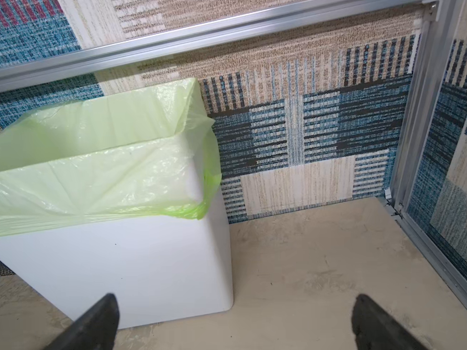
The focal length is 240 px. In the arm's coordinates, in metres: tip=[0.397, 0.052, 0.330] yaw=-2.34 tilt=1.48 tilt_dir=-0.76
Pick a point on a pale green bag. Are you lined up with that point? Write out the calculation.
Pale green bag: pixel (64, 187)
Where the gripper would land if lowered straight down: below the picture
Offset right in the picture ≈ -0.178 m
Offset up in the picture ≈ 0.151 m
Picture right, in the arm's axes = (cos(yaw), sin(yaw)) = (cos(-2.34), sin(-2.34)) = (-0.696, -0.718)
Picture up, in the arm's axes = (-sin(yaw), cos(yaw)) = (0.718, -0.696)
Move = offset right · picture right + offset up · picture up = -0.178 · (-0.696, -0.718) + 0.151 · (0.718, -0.696) = (0.232, 0.023) m
New position = tip + move = (0.397, 0.052) + (0.232, 0.023) = (0.629, 0.075) m
Distance to move = √(0.232² + 0.023²) = 0.233 m
Lined up (within 0.02 m)? 0.233 ≥ 0.02, so no
